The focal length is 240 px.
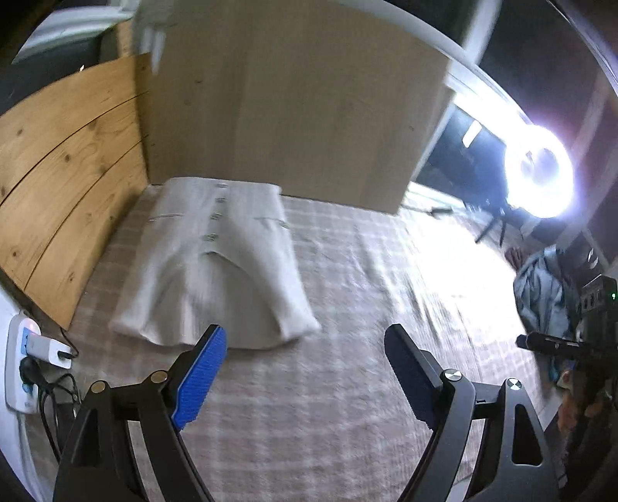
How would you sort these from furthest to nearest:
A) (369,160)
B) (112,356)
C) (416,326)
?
(369,160) > (416,326) > (112,356)

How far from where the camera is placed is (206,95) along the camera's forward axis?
0.915 ft

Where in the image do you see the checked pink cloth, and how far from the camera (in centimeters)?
(347, 309), 27.7 centimeters

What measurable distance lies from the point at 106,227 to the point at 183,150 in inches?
7.06

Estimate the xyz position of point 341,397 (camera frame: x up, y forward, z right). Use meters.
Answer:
(-0.138, 0.210, 0.035)

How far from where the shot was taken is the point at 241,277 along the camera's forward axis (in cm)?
23.8

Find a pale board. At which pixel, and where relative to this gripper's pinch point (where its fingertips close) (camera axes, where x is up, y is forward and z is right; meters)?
(293, 105), offset (0.281, 0.188, -0.021)

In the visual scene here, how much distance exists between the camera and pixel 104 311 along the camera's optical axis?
0.20 m

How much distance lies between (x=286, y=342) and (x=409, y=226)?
31.2 cm

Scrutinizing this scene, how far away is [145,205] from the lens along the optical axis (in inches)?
12.30

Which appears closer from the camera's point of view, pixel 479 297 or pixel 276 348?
pixel 276 348

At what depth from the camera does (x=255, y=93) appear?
11.58 inches

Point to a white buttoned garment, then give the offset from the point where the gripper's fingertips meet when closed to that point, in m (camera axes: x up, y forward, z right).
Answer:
[216,262], offset (0.033, 0.110, -0.095)

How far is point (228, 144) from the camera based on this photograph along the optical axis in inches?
13.53

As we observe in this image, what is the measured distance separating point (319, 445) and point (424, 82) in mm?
548

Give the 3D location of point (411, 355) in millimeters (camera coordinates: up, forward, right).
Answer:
(-36, 80, 40)

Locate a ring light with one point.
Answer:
[540,169]

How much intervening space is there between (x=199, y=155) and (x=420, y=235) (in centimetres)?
41.4

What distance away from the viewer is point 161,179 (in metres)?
0.35

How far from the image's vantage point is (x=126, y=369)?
173mm

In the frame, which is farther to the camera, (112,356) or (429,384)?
(112,356)

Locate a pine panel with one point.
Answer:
(66, 193)
